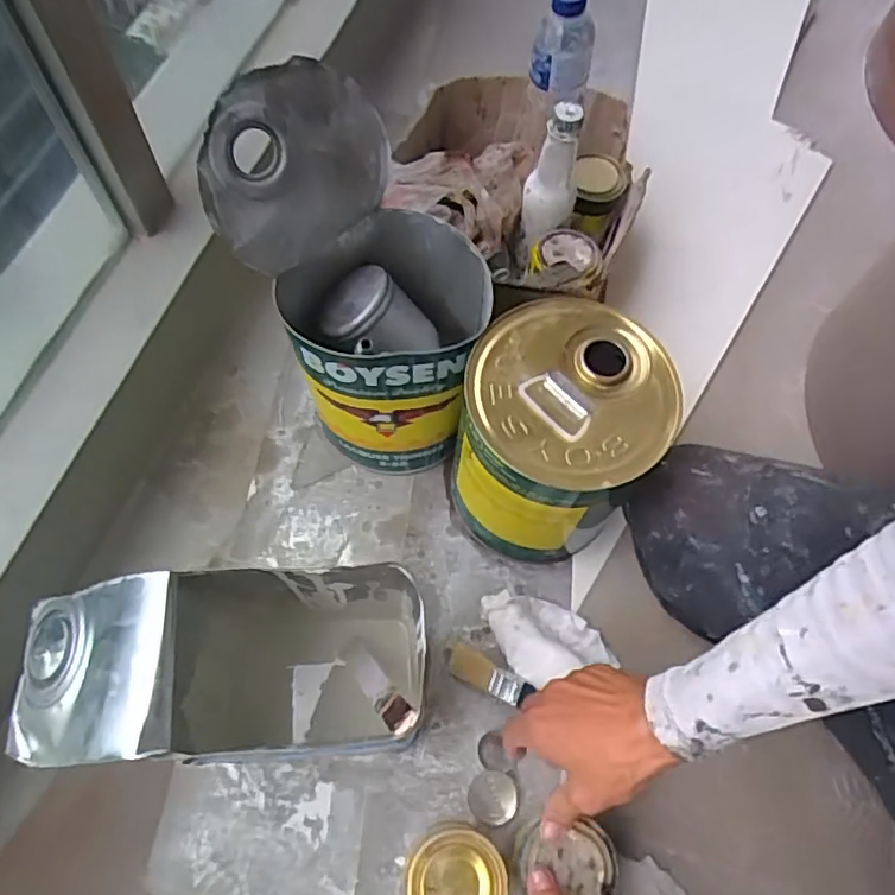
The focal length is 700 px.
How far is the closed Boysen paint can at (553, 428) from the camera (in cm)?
61.2
